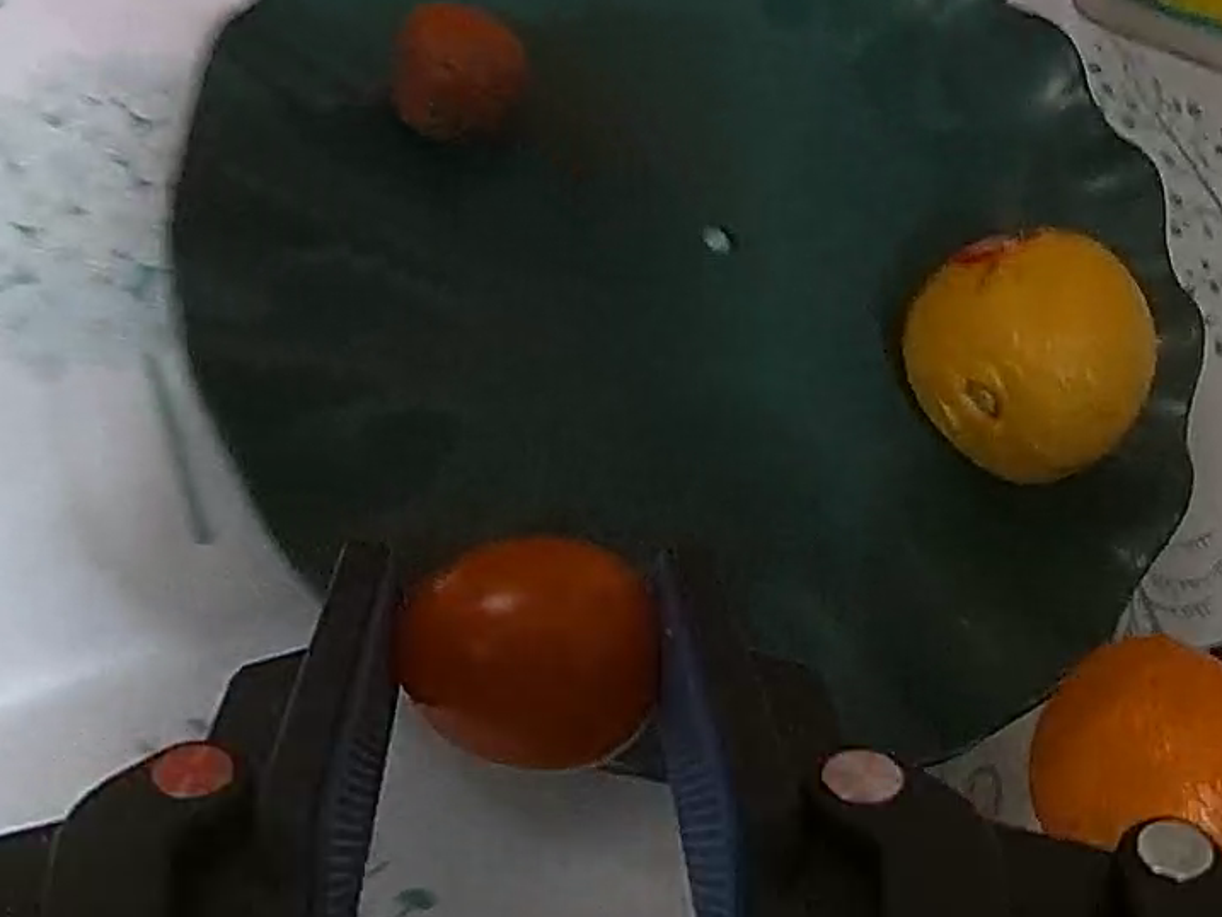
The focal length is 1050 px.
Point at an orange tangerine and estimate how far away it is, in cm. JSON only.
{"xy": [1171, 752], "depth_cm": 11.1}
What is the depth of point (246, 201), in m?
0.208
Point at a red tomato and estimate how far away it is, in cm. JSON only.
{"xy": [530, 650], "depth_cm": 10.5}
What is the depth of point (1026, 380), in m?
0.187
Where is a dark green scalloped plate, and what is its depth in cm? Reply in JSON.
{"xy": [600, 215], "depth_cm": 23.3}
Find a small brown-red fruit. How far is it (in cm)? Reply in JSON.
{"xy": [455, 70], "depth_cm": 22.0}
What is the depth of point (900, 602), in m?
0.198
